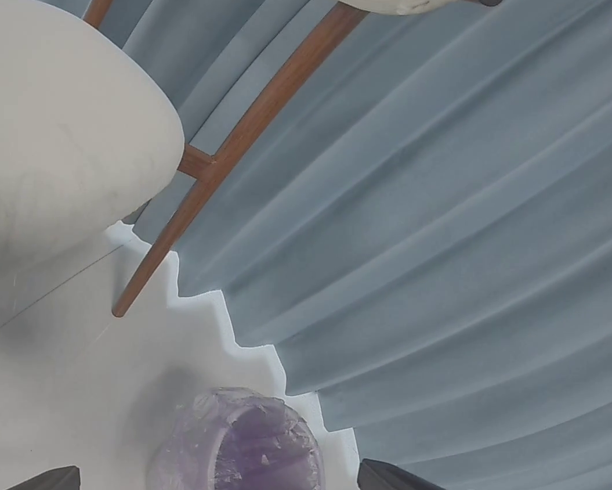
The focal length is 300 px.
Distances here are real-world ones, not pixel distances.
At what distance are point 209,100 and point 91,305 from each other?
17.65 inches

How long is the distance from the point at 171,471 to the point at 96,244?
53.0 centimetres

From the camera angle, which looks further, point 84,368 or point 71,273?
point 71,273

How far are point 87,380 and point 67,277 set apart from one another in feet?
0.723

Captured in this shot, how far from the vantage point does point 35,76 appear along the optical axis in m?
0.148

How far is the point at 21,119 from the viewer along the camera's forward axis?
0.383ft

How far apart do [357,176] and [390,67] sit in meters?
0.201

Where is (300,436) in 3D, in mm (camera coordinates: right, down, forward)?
(7, 291, 410)

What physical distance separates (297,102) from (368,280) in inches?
13.87

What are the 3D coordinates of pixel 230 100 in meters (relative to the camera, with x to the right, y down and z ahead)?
(-0.116, -0.253, 0.500)

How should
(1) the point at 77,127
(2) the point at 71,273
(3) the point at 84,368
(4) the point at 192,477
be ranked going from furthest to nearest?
(2) the point at 71,273
(3) the point at 84,368
(4) the point at 192,477
(1) the point at 77,127

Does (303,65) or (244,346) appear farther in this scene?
(244,346)

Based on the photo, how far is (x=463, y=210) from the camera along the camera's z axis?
492mm

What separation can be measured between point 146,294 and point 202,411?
1.196ft

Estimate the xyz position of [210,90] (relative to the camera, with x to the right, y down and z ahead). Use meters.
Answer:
(-0.148, -0.275, 0.494)

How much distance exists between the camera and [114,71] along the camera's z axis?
0.239 metres

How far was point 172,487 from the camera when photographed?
0.242 meters

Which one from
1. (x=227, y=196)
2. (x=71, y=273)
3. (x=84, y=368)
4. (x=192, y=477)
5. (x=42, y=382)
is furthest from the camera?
(x=227, y=196)

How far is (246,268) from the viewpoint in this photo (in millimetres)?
720

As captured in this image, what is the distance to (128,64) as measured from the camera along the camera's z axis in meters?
0.272

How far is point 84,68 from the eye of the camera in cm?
20.3

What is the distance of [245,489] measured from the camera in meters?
0.397
